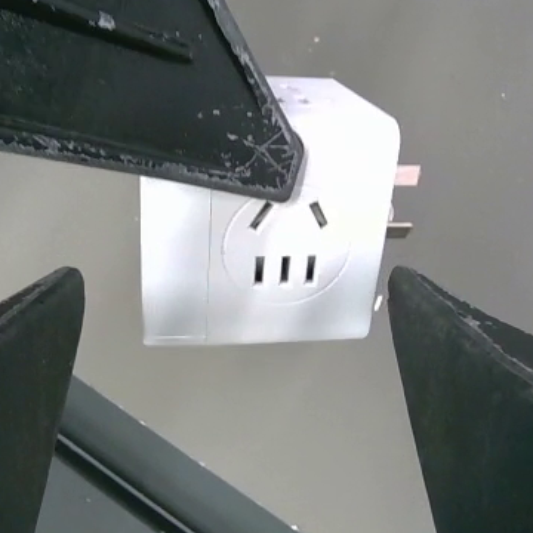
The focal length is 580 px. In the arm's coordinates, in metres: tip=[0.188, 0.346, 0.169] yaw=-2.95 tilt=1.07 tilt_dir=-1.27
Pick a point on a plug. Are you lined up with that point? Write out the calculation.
Plug: at (239, 270)
Going straight down, the gripper lands at: (235, 280)
Error right in the picture: about 0.003 m
Error up in the picture: about 0.001 m
Picture right, in the arm's axes = (cos(yaw), sin(yaw)) = (cos(-2.95), sin(-2.95)) = (-0.982, -0.190)
Picture up, in the arm's axes = (-sin(yaw), cos(yaw)) = (0.190, -0.982)
Move = error right * picture right + error up * picture up = 0.003 * (-0.982, -0.190) + 0.001 * (0.190, -0.982) = (-0.003, -0.002) m
Goal = tip + move = (0.188, 0.346) + (-0.003, -0.002) = (0.185, 0.344) m
Distance to move = sqrt((-0.003)^2 + (-0.002)^2) = 0.004 m
Lined up (within 0.02 m)? 0.004 < 0.02, so yes
